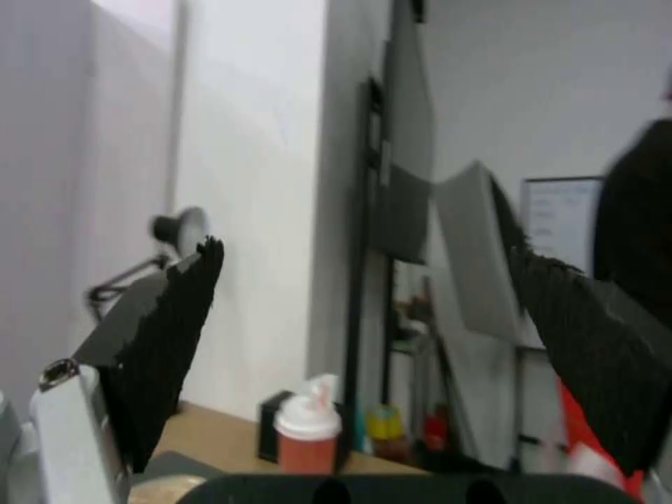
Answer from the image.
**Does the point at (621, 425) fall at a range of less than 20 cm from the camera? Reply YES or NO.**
YES

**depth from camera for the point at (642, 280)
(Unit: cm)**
84.7 cm

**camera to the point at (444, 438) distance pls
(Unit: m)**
2.501 m

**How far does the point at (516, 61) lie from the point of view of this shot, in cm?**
263.1 cm

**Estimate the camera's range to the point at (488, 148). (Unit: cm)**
268.0 cm

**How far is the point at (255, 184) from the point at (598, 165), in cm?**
250.9 cm

